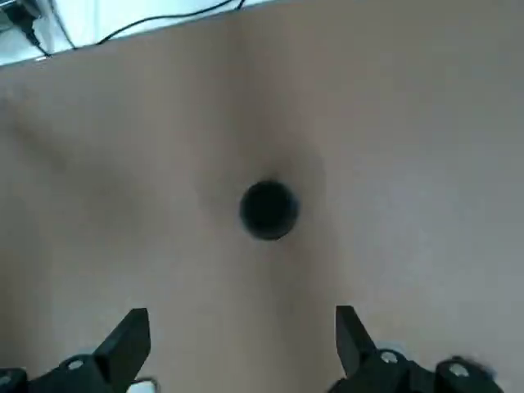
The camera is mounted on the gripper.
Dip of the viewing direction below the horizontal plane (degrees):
87
